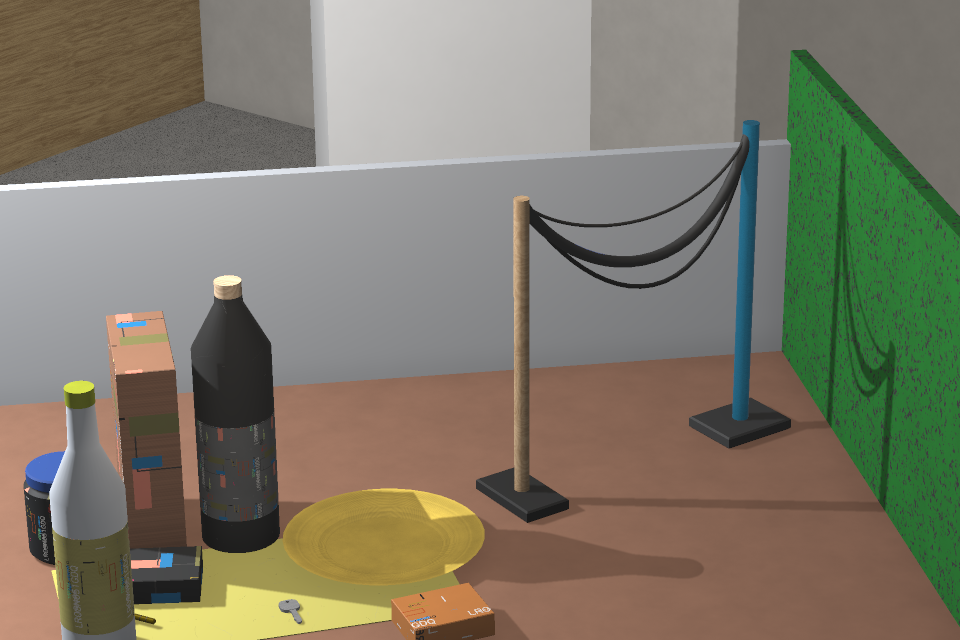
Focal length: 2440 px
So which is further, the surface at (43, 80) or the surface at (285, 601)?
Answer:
surface at (43, 80)
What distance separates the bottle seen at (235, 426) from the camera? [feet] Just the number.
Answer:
8.7
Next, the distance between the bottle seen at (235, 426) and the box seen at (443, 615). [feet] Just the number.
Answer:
1.1
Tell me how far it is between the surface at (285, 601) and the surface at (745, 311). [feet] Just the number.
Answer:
2.3
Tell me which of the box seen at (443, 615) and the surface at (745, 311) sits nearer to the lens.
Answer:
box seen at (443, 615)
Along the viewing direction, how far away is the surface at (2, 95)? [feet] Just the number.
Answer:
19.9
